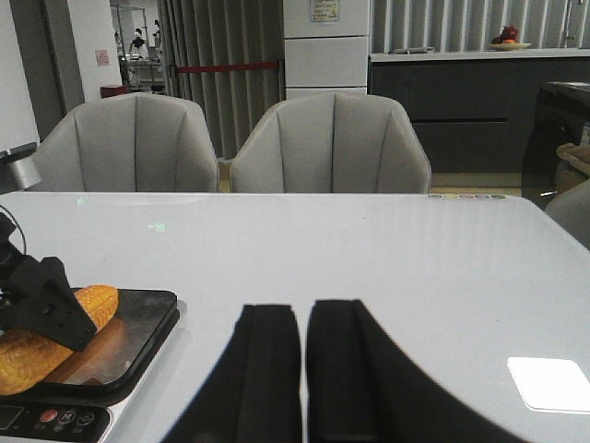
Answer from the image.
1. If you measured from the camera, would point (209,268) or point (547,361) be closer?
Point (547,361).
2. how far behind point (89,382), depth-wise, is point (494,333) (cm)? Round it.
Roughly 11 cm.
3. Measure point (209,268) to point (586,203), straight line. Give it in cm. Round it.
Roughly 59 cm.
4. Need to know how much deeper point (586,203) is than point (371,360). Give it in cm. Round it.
Roughly 62 cm.
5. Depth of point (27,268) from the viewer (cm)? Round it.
Roughly 32 cm.
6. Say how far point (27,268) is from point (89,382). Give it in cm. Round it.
Roughly 10 cm.
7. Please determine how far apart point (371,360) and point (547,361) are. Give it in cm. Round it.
Roughly 40 cm.
